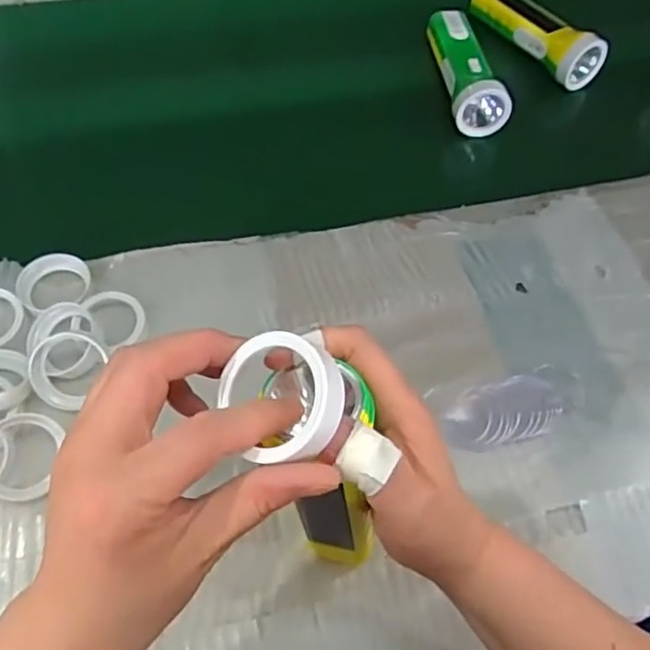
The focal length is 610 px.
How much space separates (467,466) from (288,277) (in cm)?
20.0

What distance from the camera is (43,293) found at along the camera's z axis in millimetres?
473

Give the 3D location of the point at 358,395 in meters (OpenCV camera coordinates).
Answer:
(0.014, 0.030, 0.264)

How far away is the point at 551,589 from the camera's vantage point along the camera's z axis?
289mm

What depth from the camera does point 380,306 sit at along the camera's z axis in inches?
18.89

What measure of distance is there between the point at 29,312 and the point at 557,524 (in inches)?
15.75

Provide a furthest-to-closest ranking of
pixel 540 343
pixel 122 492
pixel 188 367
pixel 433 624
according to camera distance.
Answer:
pixel 540 343 > pixel 433 624 > pixel 188 367 > pixel 122 492

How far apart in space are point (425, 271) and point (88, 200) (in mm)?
402

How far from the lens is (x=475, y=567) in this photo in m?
0.28

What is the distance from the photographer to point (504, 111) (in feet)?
1.93

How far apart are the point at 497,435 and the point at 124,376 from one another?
283mm

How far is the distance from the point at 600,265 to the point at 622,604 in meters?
0.27

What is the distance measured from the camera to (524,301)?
497 mm

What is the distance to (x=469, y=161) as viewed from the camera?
63.5cm

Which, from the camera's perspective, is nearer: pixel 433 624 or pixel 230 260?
pixel 433 624

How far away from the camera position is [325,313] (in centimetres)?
47.3

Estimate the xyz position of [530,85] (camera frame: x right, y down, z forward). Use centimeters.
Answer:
(23.0, -26.8, 68.0)

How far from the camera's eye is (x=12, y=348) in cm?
44.1

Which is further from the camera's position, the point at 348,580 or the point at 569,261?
the point at 569,261

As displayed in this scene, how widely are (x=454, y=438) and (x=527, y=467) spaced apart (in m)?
0.05

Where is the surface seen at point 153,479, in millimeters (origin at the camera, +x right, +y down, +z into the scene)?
(-60, 54, 212)

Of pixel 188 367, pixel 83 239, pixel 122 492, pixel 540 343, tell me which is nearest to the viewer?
pixel 122 492

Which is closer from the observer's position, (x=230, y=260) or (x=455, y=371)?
(x=455, y=371)
